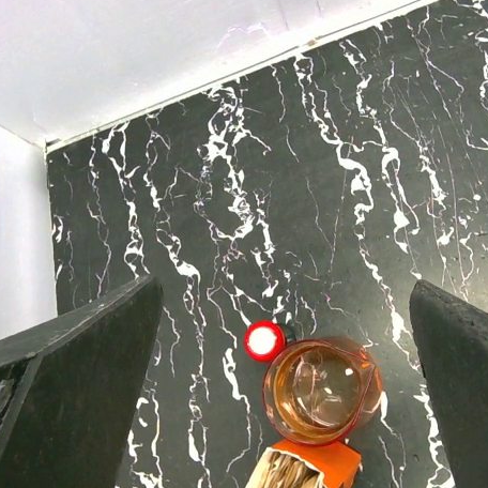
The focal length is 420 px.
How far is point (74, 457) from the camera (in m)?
0.090
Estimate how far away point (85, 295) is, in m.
0.508
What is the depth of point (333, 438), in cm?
29.1
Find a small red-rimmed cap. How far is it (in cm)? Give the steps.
Position in the image: (264, 338)
Endpoints: (249, 355), (278, 326)
Apparent size = sqrt((278 - 249)^2 + (355 - 326)^2) = 41 px
True size: about 3.5 cm
Distance from the camera = focal length * true size / apparent size = 420 * 3.5 / 41 = 35.9 cm
